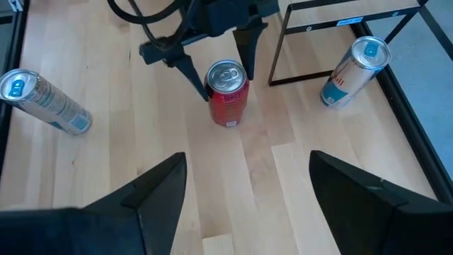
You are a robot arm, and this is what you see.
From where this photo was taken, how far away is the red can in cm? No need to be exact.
approx. 32 centimetres

